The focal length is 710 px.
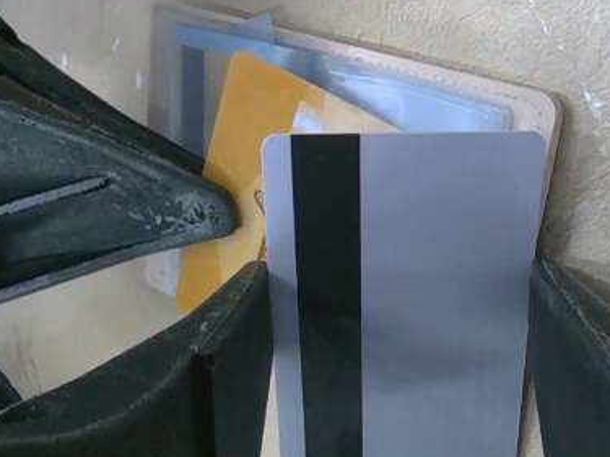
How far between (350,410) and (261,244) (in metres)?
0.062

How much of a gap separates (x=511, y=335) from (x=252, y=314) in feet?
0.183

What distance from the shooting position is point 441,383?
0.489ft

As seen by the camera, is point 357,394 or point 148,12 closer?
point 357,394

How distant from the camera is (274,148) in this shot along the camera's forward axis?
0.428 feet

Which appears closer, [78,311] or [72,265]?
[72,265]

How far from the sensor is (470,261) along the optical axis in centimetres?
13.7

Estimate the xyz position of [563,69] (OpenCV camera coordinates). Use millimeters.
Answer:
(51, -32, 134)

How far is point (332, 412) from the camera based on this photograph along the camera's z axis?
15.4 cm

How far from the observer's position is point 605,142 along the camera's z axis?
0.129 meters

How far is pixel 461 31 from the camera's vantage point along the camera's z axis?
0.500 ft

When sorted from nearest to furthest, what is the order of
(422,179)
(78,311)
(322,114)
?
(422,179), (322,114), (78,311)

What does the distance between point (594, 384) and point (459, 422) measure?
0.217 ft

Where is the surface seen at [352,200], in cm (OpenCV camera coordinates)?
(0.9, -0.5, 13.3)

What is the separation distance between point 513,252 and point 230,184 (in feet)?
0.298

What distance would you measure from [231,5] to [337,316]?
4.70 inches

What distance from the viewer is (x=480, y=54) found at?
150 mm

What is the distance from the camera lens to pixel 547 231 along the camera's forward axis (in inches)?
5.66

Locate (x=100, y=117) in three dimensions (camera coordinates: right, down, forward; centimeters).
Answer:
(-5.5, -3.0, 20.1)

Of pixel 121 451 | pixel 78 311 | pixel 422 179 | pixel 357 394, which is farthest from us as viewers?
pixel 78 311

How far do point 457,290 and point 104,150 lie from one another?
10.3 centimetres

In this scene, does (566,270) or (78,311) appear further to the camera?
(78,311)

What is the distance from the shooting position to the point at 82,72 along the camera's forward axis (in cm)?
31.8
